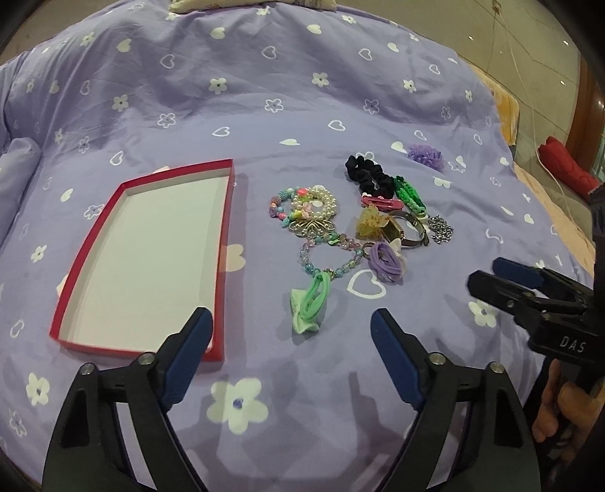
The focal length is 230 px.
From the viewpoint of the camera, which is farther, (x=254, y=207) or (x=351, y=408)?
(x=254, y=207)

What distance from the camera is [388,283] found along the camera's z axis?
0.705 feet

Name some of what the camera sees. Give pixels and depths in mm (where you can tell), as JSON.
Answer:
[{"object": "shallow red tray", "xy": [224, 243], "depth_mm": 231}, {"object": "pearl bracelet", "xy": [318, 202]}, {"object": "bead bracelet", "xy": [329, 256]}, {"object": "green hair tie", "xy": [309, 302]}, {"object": "purple hair tie", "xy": [385, 263]}, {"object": "red cushion", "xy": [566, 166]}]

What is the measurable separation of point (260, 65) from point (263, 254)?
1.569ft

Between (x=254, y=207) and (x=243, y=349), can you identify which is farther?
(x=254, y=207)

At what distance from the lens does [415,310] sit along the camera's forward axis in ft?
0.621

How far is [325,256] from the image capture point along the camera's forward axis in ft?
0.794

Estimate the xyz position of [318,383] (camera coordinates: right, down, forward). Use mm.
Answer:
(18, 93, 144)

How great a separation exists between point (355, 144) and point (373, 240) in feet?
0.835

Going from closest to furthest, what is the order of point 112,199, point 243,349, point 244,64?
1. point 243,349
2. point 112,199
3. point 244,64

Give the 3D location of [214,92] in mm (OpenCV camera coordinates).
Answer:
(-175, -354, 421)

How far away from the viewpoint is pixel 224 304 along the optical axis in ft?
0.660

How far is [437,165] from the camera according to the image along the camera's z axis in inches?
14.74

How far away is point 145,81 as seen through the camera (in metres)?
0.347

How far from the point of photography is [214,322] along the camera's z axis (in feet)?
0.524

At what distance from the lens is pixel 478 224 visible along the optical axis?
281mm

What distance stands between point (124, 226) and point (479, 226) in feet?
1.769

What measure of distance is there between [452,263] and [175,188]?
40.7 cm
